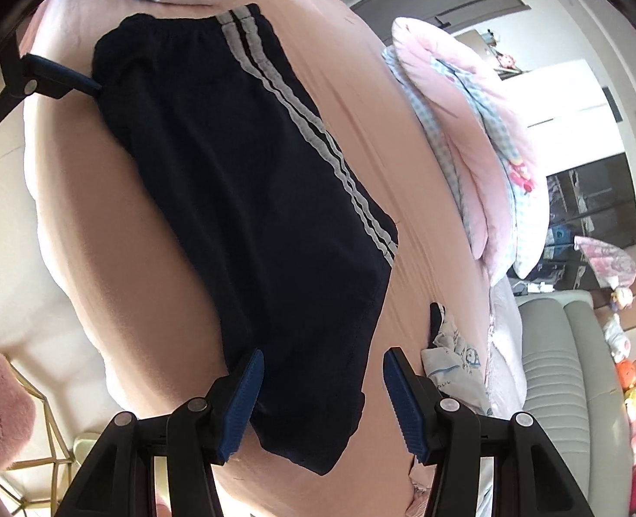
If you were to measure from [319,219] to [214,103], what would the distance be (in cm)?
9.6

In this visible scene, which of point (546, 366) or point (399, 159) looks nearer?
point (399, 159)

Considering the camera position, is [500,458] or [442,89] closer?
[500,458]

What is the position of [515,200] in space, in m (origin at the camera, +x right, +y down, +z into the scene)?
(0.600, -0.194, 0.651)

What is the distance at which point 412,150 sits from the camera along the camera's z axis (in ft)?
1.715

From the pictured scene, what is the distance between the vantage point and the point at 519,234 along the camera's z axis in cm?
67.4

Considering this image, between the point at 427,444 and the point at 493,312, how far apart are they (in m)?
0.918

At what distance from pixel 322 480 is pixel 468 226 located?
0.788m

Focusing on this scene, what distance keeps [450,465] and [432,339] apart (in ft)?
0.905

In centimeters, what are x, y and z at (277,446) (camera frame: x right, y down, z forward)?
(-2.0, 8.9, 10.4)

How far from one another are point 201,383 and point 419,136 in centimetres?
75.2

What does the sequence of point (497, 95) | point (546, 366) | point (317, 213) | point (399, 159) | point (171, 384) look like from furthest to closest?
point (546, 366) > point (497, 95) > point (399, 159) > point (317, 213) > point (171, 384)

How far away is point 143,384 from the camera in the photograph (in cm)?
8.1

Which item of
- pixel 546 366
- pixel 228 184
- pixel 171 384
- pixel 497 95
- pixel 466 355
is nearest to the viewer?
pixel 171 384

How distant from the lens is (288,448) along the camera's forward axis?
0.345ft

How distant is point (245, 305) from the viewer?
0.120 m

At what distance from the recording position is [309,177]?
0.167 m

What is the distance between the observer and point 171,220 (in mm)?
106

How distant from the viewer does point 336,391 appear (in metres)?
0.133

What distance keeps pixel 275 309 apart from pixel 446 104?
80.4cm

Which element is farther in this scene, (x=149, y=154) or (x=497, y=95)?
(x=497, y=95)

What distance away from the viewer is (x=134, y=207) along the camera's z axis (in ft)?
0.326

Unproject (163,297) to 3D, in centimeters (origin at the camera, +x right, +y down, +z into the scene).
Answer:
(-6.6, 1.5, 10.0)
